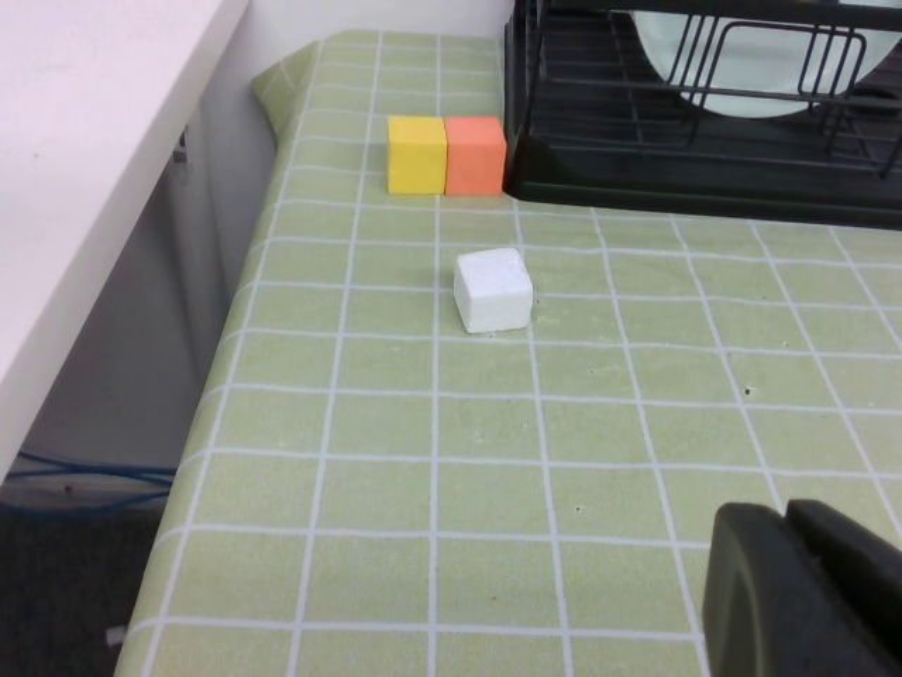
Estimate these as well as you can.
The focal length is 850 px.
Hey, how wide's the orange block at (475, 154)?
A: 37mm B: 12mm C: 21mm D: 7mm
A
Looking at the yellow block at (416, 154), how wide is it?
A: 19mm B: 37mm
B
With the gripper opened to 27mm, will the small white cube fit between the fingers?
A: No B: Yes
A
